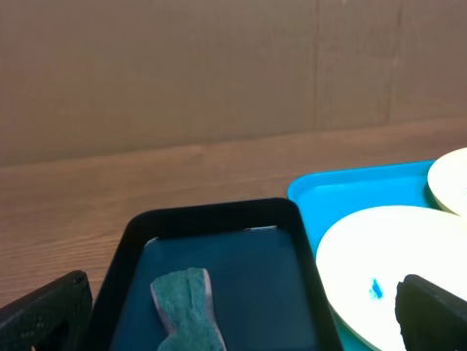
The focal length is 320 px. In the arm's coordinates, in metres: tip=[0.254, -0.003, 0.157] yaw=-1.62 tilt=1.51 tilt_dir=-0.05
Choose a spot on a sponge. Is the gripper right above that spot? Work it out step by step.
Sponge: pixel (181, 292)
Going straight down, the gripper lands: below the image
Offset right in the image ≈ -0.065 m
Offset up in the image ≈ 0.122 m
Image right, in the arm's axes = (cos(yaw), sin(yaw)) = (cos(-1.62), sin(-1.62)) = (-0.049, -0.999)
Image up, in the arm's axes = (-sin(yaw), cos(yaw)) = (0.999, -0.049)
Move = offset right · image right + offset up · image up = -0.065 · (-0.049, -0.999) + 0.122 · (0.999, -0.049) = (0.125, 0.059) m
Goal = tip + move = (0.254, -0.003) + (0.125, 0.059) = (0.379, 0.056) m
Length of the move = √(0.125² + 0.059²) = 0.138 m
Lined up (within 0.02 m)? 0.138 ≥ 0.02, so no
